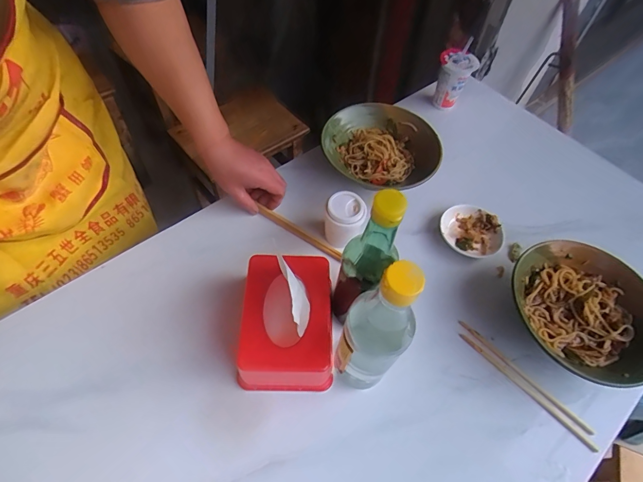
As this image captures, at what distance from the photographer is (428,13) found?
2.994 feet

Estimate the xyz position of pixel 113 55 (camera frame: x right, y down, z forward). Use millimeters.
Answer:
(-735, -656, 1327)

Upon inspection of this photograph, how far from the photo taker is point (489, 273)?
563 millimetres

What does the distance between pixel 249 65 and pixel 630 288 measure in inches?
41.62

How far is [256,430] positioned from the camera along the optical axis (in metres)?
0.44

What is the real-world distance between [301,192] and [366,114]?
17.8cm

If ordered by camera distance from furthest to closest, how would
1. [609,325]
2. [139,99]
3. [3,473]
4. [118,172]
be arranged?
[139,99]
[118,172]
[609,325]
[3,473]

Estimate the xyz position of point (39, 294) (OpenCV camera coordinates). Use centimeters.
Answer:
(-43.6, 8.3, 58.1)

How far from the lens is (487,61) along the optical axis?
942 millimetres

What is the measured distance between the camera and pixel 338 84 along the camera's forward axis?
135.1 centimetres

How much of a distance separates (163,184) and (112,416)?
1159 millimetres

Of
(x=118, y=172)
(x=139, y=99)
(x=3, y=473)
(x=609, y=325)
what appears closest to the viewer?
(x=3, y=473)

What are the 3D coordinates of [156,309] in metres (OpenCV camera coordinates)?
(-0.232, 0.096, 0.529)

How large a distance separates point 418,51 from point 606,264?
73.5 cm

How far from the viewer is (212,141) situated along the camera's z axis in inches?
20.27

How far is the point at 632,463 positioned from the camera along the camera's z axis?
0.66 metres

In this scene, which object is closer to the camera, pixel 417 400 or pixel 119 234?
pixel 417 400

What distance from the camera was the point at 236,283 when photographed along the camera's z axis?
20.68 inches

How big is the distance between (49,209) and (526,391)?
27.28 inches

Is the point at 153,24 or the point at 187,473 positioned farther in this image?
the point at 153,24

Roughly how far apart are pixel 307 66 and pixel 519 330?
3.940 feet

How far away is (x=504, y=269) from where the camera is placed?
1.862 ft

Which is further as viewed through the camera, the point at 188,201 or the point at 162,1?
the point at 188,201
